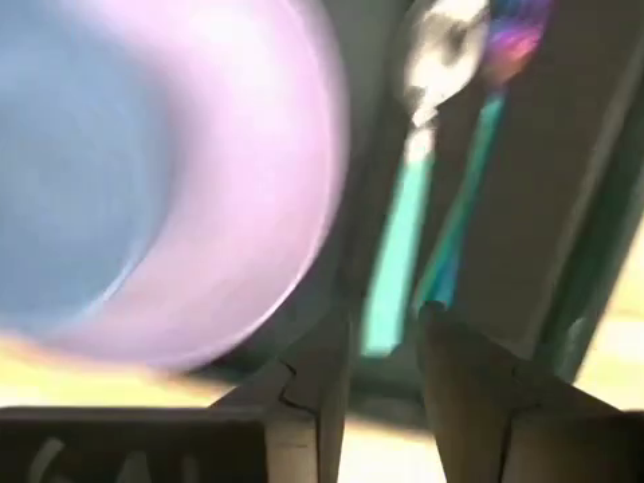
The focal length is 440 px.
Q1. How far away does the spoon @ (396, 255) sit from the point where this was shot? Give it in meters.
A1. 0.25 m

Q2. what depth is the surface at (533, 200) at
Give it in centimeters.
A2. 24 cm

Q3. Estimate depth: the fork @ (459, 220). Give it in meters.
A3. 0.24 m

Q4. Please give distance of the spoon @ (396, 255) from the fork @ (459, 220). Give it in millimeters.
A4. 41 mm

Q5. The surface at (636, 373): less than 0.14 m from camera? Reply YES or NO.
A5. NO

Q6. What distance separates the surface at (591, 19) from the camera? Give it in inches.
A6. 9 in

